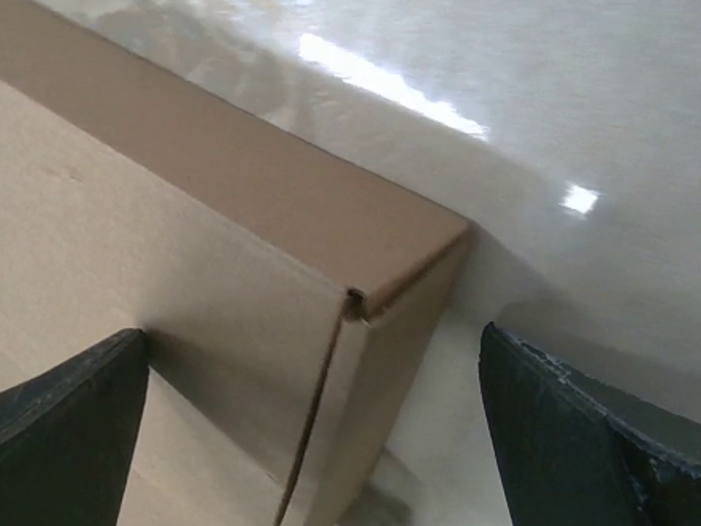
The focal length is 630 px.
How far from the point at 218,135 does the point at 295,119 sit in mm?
23

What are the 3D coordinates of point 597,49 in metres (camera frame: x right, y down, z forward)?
(0.047, -0.041, 0.121)

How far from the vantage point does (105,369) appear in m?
0.114

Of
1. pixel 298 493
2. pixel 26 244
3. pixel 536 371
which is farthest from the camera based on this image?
pixel 26 244

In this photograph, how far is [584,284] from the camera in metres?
0.138

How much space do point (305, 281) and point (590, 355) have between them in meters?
0.070

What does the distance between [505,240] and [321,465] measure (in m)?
0.065

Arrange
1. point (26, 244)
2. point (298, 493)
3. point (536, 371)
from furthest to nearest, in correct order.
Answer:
1. point (26, 244)
2. point (298, 493)
3. point (536, 371)

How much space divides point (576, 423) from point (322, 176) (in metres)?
0.080

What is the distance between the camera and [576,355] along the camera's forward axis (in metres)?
0.144

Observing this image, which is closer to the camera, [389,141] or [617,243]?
[617,243]

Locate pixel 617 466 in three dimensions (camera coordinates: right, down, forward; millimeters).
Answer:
(34, 26, 81)

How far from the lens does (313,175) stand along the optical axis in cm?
14.7

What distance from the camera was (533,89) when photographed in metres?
0.130

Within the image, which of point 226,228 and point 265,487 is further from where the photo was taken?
point 265,487

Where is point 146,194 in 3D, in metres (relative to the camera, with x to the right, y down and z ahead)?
(-0.043, -0.015, 0.129)

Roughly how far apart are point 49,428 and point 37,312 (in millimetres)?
95

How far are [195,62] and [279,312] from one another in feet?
0.306

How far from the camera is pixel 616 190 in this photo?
12.8 cm

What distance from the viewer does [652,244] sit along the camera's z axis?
127 millimetres

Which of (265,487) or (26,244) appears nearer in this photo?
(265,487)

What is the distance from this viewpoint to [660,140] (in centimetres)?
12.0

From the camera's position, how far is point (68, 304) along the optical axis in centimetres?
16.3
